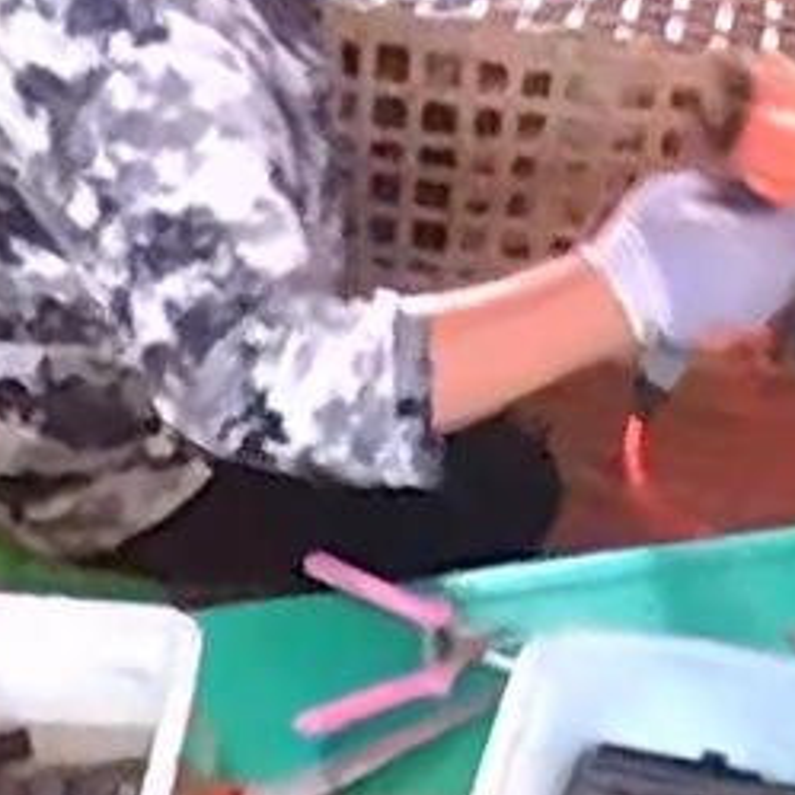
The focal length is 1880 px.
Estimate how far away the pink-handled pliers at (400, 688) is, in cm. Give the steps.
Edge pixels: (305, 559), (507, 669)
True size parallel to the image plane ≈ 13.8 cm
Size in pixels = √((507 − 305)² + (669 − 559)²) = 230 px
Depth = focal length × true size / size in pixels = 1880 × 13.8 / 230 = 112.8 cm
